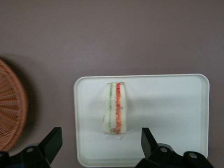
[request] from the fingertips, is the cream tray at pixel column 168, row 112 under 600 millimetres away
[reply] yes
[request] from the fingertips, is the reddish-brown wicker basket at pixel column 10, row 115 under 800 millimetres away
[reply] yes
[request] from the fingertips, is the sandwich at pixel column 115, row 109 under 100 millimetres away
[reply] no
